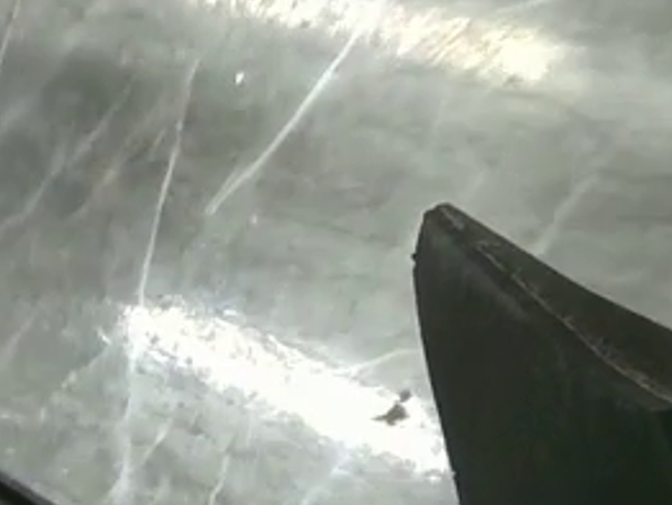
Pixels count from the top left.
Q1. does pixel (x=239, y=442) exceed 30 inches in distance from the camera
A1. No.

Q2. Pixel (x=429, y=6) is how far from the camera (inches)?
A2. 11.1 inches.

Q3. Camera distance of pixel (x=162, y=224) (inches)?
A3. 12.2 inches.

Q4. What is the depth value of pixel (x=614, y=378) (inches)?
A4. 3.5 inches.

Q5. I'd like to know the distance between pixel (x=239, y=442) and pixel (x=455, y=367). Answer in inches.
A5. 6.8 inches.

